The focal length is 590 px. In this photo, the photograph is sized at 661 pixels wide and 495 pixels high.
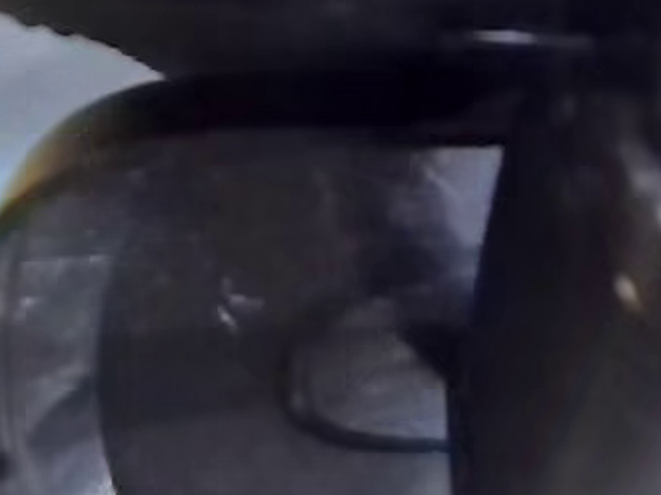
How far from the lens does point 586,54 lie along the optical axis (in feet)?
0.158

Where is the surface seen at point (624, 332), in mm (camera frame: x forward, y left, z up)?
(44, -22, -6)

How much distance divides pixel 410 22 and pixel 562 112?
0.015m

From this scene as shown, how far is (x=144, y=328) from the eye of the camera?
0.266 ft

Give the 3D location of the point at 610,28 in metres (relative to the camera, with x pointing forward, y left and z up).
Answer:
(0.048, -0.024, 0.018)

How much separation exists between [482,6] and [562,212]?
0.061 feet

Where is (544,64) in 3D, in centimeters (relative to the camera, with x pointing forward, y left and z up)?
(5.0, -1.9, 1.6)

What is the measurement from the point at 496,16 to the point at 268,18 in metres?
0.020

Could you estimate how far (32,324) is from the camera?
7.2 centimetres

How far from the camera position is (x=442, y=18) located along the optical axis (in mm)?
50

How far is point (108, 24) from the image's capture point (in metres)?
0.055

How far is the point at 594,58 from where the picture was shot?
0.157 ft

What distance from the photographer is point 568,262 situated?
47 millimetres

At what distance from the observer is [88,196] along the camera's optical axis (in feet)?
0.206

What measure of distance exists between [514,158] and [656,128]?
1.2 centimetres

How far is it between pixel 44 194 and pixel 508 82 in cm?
4.5

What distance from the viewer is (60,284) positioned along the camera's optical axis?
72mm
